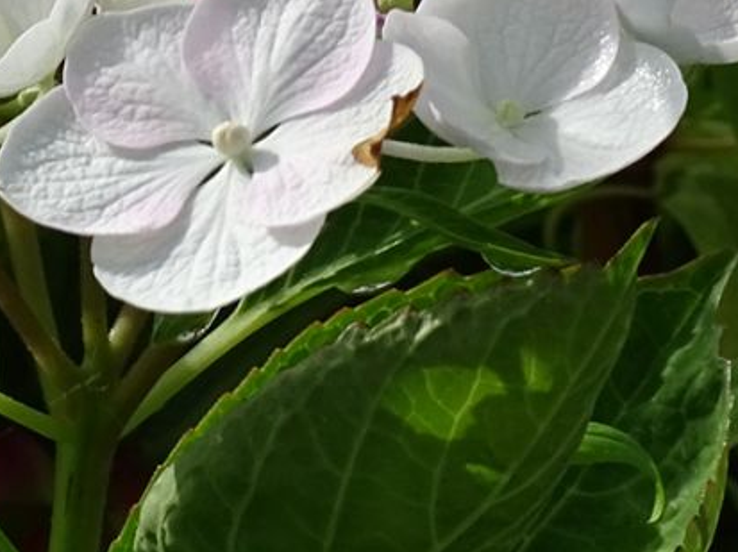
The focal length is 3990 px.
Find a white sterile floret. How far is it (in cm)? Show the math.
Position in the image: (215, 129)
Endpoints: (41, 225), (376, 27)
Size in pixels = sqrt((376 - 41)^2 + (225 - 27)^2) = 389 px
Real size: about 3.9 cm
Distance = focal length * real size / size in pixels = 3990 * 3.9 / 389 = 40.0 cm
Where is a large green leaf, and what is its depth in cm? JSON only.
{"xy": [374, 470], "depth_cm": 42.4}
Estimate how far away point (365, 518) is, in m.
0.426
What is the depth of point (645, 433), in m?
0.459
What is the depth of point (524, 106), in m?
0.416
